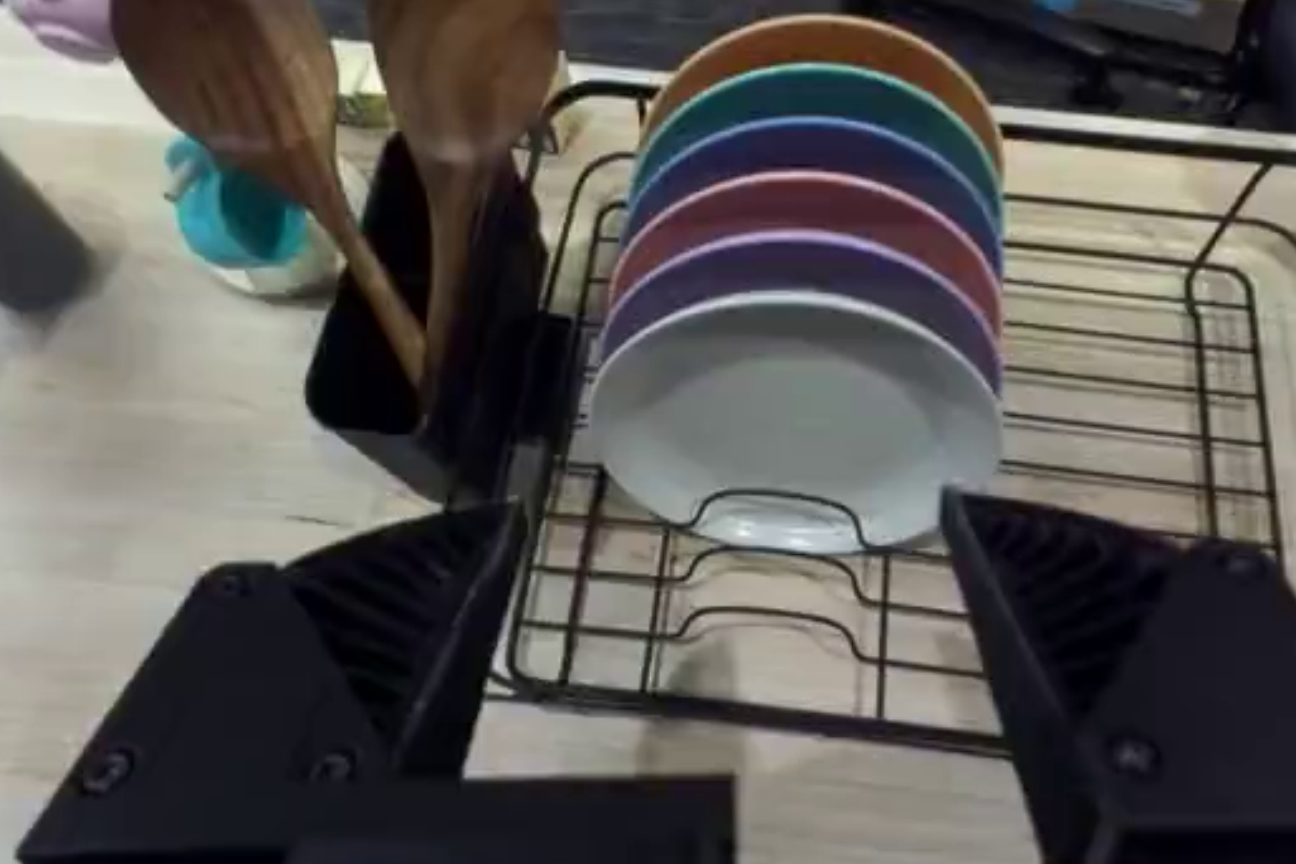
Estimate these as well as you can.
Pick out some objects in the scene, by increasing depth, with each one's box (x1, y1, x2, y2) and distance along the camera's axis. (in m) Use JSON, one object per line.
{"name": "purple plate", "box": [599, 230, 1003, 397], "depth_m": 0.339}
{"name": "blue plate", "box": [624, 116, 1003, 278], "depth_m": 0.363}
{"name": "blue plate", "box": [632, 63, 1000, 215], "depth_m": 0.372}
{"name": "orange plate", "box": [642, 15, 1003, 179], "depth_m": 0.381}
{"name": "black utensil holder", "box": [306, 136, 563, 503], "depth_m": 0.383}
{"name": "white plate", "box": [591, 291, 1000, 553], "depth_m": 0.407}
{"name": "blue cup", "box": [167, 139, 306, 268], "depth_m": 0.450}

